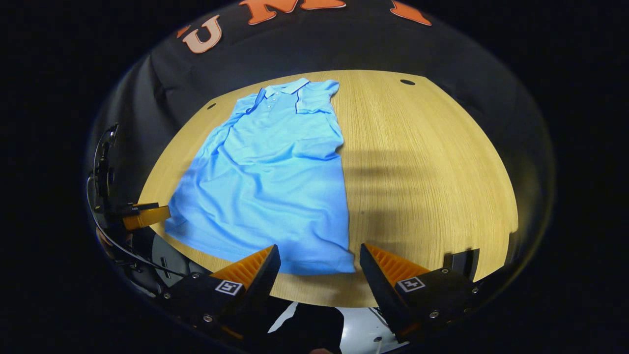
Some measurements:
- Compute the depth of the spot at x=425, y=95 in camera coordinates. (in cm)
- The spot at x=425, y=95 has a depth from the camera of 30.3 cm.
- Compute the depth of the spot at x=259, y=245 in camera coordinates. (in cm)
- The spot at x=259, y=245 has a depth from the camera of 17.6 cm.
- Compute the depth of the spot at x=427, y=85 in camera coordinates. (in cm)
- The spot at x=427, y=85 has a depth from the camera of 34.2 cm.
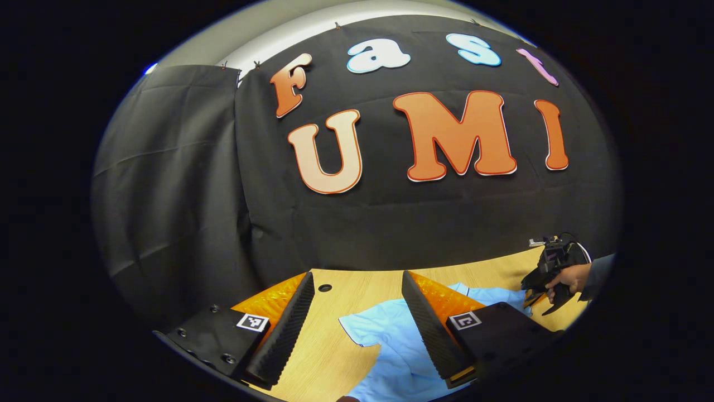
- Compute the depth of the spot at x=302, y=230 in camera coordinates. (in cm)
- The spot at x=302, y=230 has a depth from the camera of 75.0 cm.
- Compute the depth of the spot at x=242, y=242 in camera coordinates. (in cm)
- The spot at x=242, y=242 has a depth from the camera of 74.6 cm.
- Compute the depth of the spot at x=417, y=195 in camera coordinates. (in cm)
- The spot at x=417, y=195 has a depth from the camera of 56.3 cm.
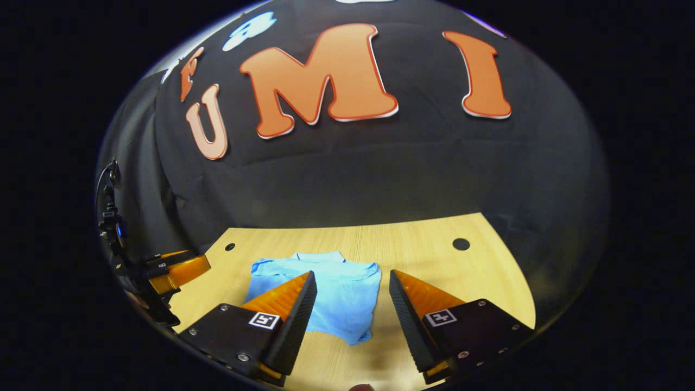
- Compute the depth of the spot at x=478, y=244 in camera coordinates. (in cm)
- The spot at x=478, y=244 has a depth from the camera of 36.5 cm.
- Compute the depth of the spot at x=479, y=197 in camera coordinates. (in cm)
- The spot at x=479, y=197 has a depth from the camera of 42.8 cm.
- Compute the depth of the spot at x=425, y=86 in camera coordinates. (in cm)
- The spot at x=425, y=86 has a depth from the camera of 26.1 cm.
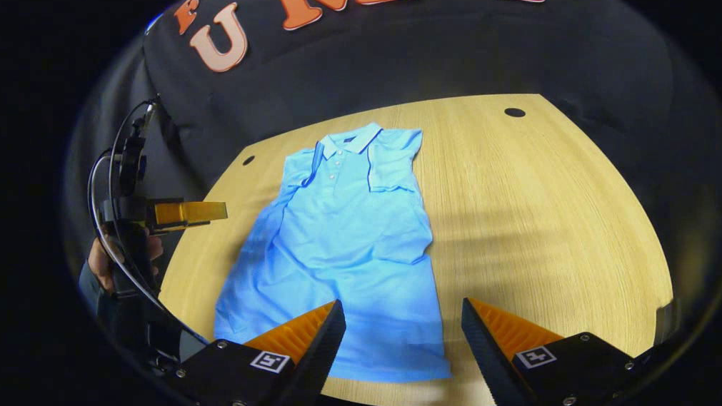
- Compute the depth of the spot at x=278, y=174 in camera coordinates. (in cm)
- The spot at x=278, y=174 has a depth from the camera of 56.6 cm.
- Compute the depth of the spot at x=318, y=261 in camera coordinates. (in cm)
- The spot at x=318, y=261 has a depth from the camera of 32.4 cm.
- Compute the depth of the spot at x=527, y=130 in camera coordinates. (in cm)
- The spot at x=527, y=130 has a depth from the camera of 36.5 cm.
